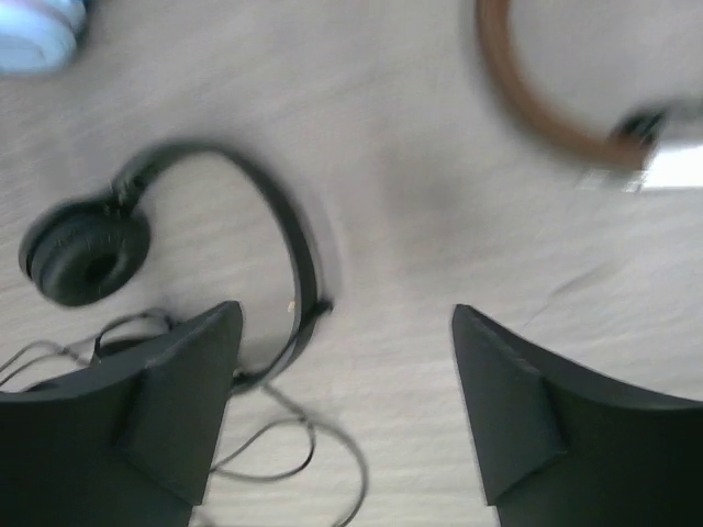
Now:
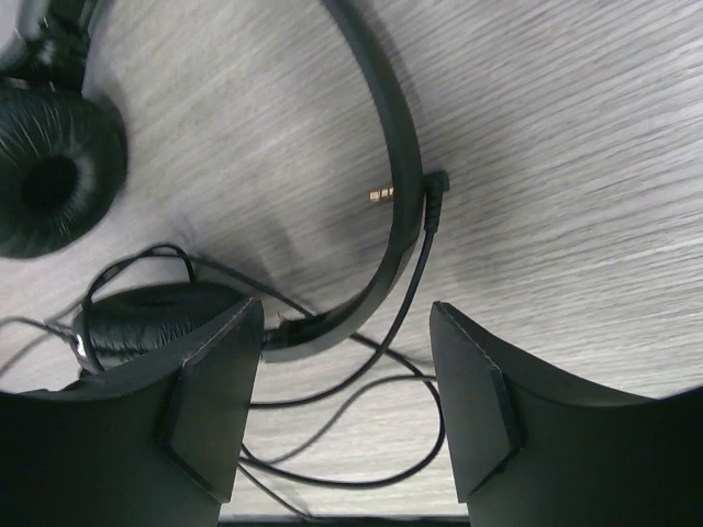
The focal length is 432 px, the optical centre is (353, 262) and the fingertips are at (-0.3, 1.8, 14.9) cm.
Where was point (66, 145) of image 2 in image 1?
[118, 247]
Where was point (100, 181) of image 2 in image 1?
[127, 266]
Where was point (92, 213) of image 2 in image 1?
[117, 283]
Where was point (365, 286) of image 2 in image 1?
[281, 350]
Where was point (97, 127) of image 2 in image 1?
[137, 237]
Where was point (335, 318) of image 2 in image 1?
[264, 370]
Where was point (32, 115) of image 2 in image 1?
[107, 232]
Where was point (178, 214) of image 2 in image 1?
[172, 293]
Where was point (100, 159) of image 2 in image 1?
[131, 254]
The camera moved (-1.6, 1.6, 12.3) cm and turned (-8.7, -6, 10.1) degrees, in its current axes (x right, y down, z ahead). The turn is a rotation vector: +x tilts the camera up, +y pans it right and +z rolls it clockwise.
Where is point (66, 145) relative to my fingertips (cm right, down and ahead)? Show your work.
Match in image 1: (118, 247)
Lens distortion: small
With the camera's turn undone = (118, 247) rotated by (8.7, 6, -10.1) degrees = (167, 219)
Shift in x = 167 - 66 = 101 px
Pixels from centre = 167 - 353 = -186 px
Depth = (focal length * move right - pixels from centre * move ahead) / shift = (432 * (-1.6) - (-186) * 12.3) / 101 = (-691.2 - (-2287.8)) / 101 = 1596.6 / 101 = 15.8 cm
Right of the camera: about -10.6 cm
Down from the camera: about -4.4 cm
From the fingertips = (right, down, depth) - fingertips = (-10.6, -4.4, 15.8) - (-0.3, 1.8, 14.9) = (-10.3, -6.2, 0.9) cm
Between the fingers? no
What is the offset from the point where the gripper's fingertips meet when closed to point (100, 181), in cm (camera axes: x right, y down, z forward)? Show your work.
Match in image 1: (127, 266)
Lens distortion: small
With the camera's turn undone = (127, 266) rotated by (8.7, 6, -10.1) degrees = (179, 236)
Shift in x = 179 - 100 = 79 px
Pixels from centre = 179 - 353 = -174 px
Depth = (focal length * move right - pixels from centre * move ahead) / shift = (432 * (-1.6) - (-174) * 12.3) / 79 = (-691.2 - (-2140.2)) / 79 = 1449 / 79 = 18.3 cm
Right of the camera = (x - centre x) * depth / focal length = (100 - 353) * 18.3 / 432 = -10.7 cm
Down from the camera = (y - centre y) * depth / focal length = (181 - 262) * 18.3 / 432 = -3.4 cm
From the fingertips = (right, down, depth) - fingertips = (-10.7, -3.4, 18.3) - (-0.3, 1.8, 14.9) = (-10.4, -5.2, 3.4) cm
Between the fingers? no
